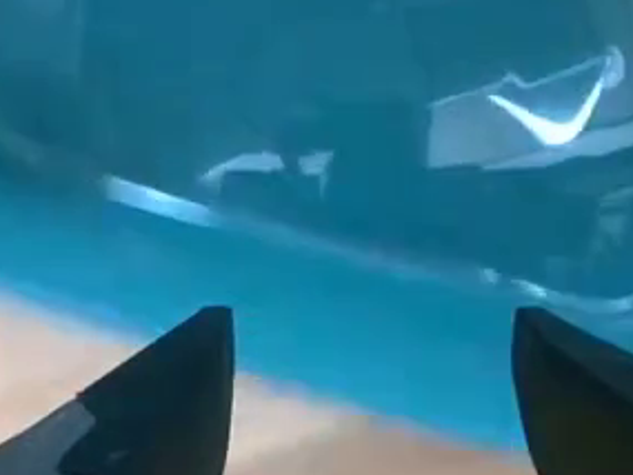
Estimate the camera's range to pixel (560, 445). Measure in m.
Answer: 0.090 m
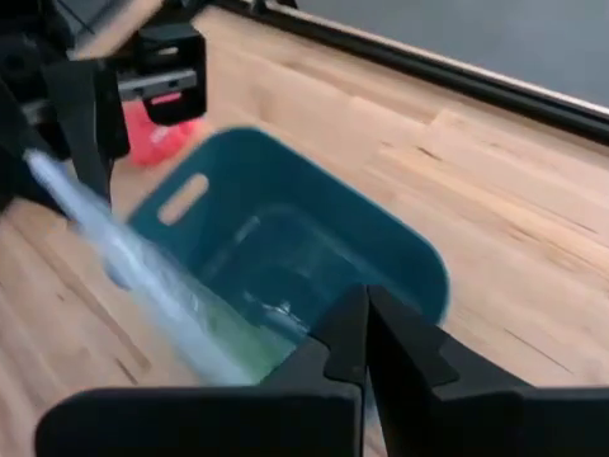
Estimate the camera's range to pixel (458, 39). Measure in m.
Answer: 1.559 m
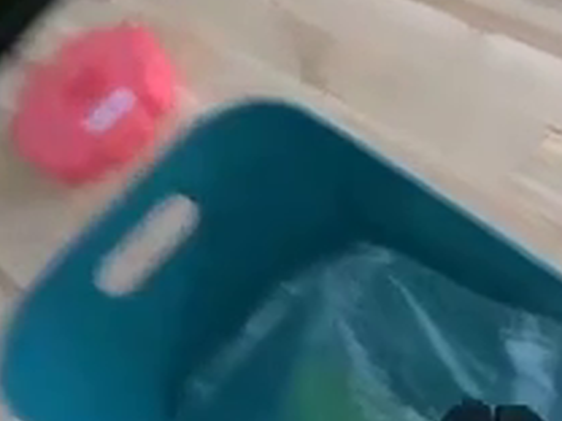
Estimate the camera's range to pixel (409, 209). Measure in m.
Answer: 0.371 m
